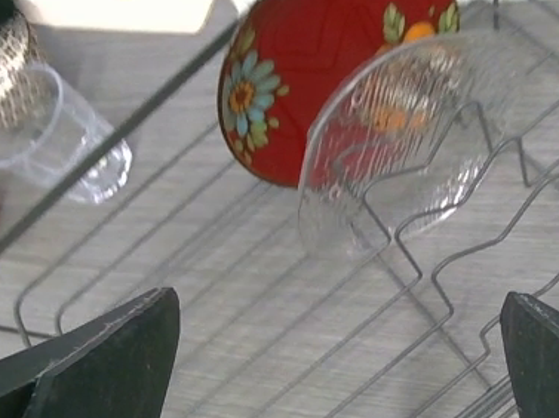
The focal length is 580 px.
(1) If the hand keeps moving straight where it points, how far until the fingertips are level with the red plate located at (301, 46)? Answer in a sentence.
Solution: Looking down the gripper's axis, the fingertips are behind the red plate located at (301, 46) by 203 mm.
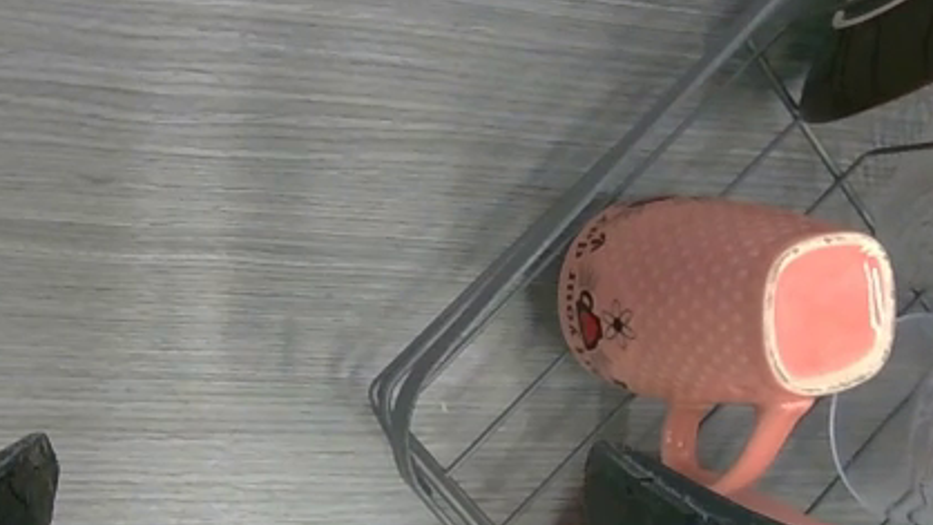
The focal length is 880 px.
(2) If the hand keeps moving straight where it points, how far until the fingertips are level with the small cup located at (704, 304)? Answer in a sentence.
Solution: Looking down the gripper's axis, the fingertips are behind the small cup located at (704, 304) by 84 mm.
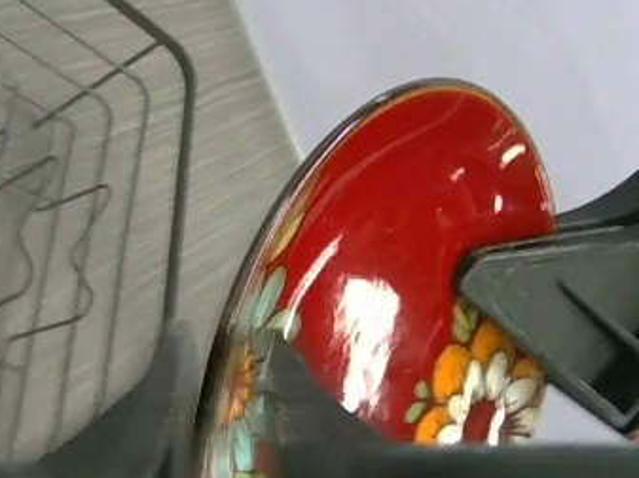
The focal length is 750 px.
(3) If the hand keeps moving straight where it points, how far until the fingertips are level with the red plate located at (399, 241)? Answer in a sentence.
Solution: Looking down the gripper's axis, the fingertips are behind the red plate located at (399, 241) by 48 mm.
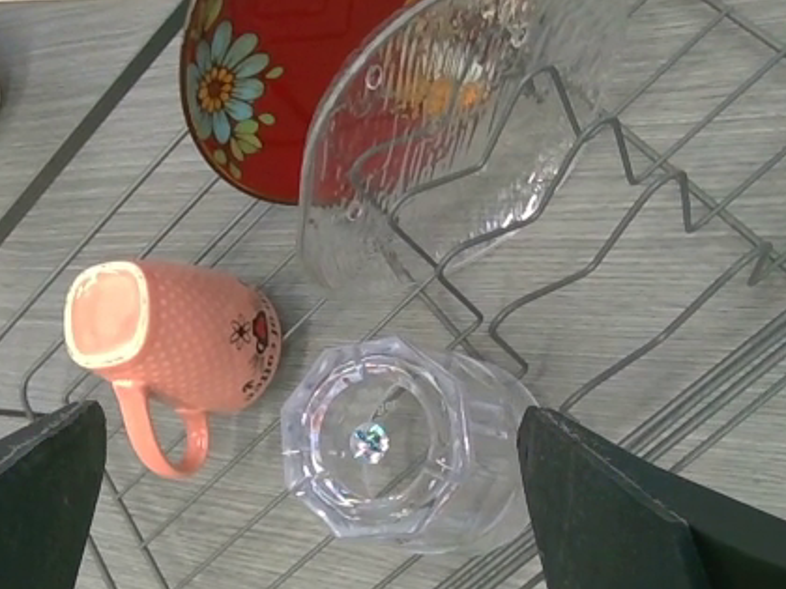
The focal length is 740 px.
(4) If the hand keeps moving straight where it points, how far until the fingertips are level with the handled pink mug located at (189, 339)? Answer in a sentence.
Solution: Looking down the gripper's axis, the fingertips are behind the handled pink mug located at (189, 339) by 109 mm.
